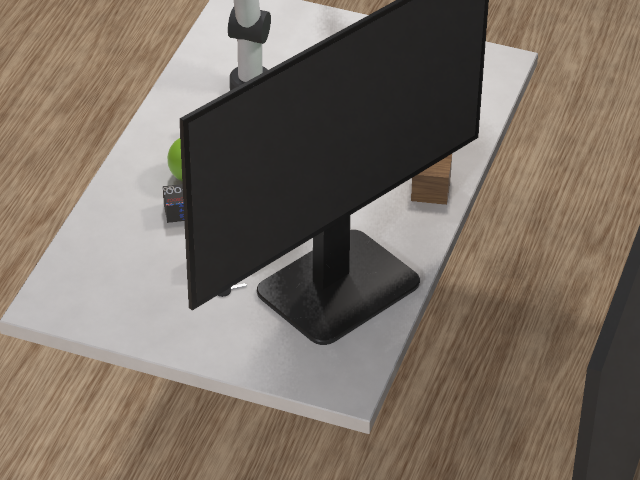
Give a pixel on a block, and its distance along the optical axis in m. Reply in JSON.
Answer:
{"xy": [433, 183], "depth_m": 3.482}

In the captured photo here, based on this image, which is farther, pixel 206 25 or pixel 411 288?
pixel 206 25

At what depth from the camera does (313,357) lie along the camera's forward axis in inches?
128.27

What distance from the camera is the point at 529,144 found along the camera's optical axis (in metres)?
4.565

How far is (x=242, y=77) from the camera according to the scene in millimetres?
3676

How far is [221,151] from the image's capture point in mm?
2966

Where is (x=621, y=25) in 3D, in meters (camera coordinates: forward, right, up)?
(4.866, 0.684, 0.487)

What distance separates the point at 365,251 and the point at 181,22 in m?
1.585

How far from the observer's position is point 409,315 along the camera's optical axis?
332.4cm

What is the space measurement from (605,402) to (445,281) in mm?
1211

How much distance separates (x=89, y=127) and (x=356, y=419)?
160.7 centimetres

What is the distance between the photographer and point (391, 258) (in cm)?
340.2

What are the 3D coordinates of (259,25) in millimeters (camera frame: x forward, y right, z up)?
(3587, -101, 359)

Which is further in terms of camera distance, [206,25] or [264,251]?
[206,25]

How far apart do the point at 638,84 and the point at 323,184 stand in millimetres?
1705

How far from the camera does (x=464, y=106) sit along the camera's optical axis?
3328 mm

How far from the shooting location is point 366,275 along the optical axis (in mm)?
3374

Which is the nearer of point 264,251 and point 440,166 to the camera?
point 264,251
